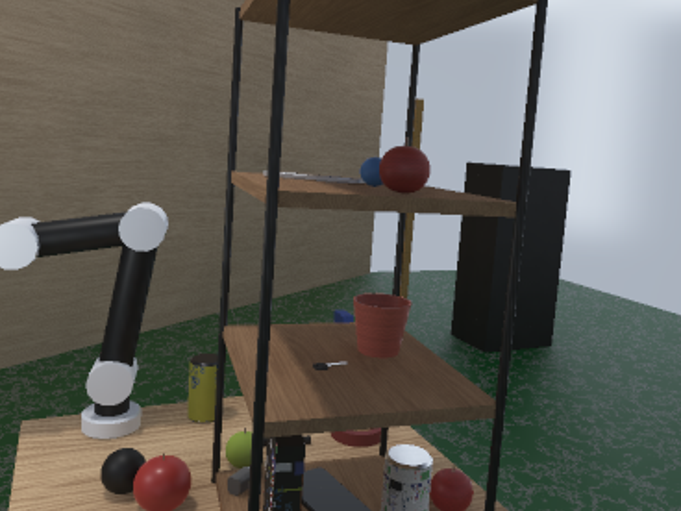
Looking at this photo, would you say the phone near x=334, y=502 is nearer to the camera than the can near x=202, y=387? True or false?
true
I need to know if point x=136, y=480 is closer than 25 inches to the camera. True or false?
false
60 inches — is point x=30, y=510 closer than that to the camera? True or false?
true
